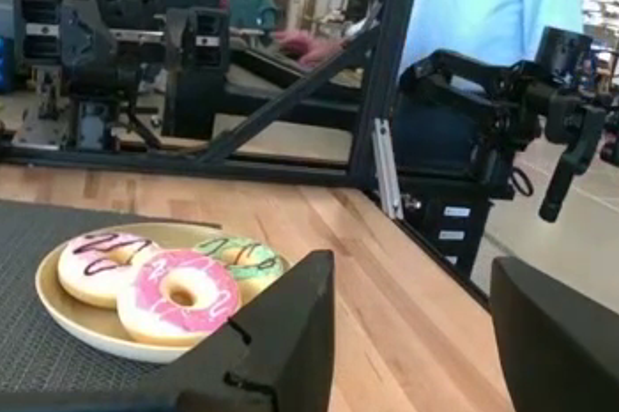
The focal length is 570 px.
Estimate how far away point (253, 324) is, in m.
0.074
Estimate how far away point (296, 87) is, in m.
0.757
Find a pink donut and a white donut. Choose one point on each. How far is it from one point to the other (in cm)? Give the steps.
Pink donut: pixel (177, 303), depth ~ 38.7 cm
White donut: pixel (103, 259), depth ~ 40.7 cm
Offset in the image plane ~ 6.6 cm
Depth offset = 40.7 - 38.7 = 2.0 cm
Total distance = sqrt(offset in the image plane**2 + depth offset**2) = sqrt(6.6**2 + 2.0**2) = 6.9 cm
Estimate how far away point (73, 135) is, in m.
0.651
